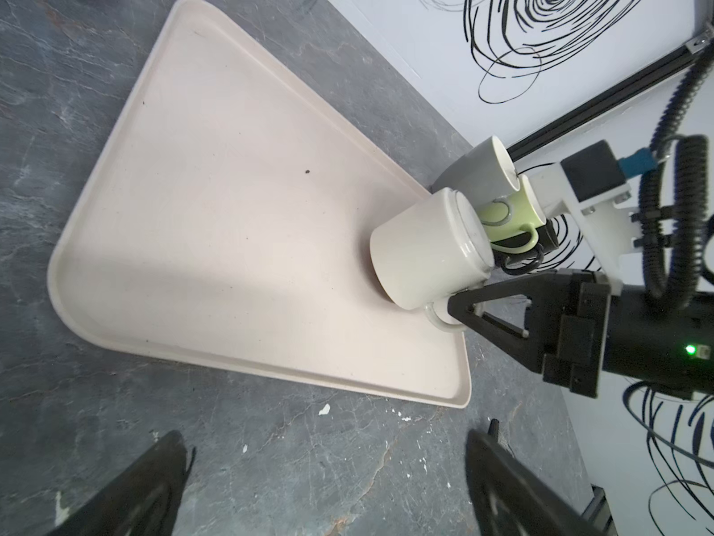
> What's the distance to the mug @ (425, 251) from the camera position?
254 millimetres
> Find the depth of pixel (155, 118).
188 millimetres
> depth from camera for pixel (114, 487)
62 millimetres
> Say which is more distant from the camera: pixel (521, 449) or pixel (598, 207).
pixel (521, 449)
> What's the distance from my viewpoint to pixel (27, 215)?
127 millimetres
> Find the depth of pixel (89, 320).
131 millimetres
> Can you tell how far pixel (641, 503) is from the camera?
595 millimetres
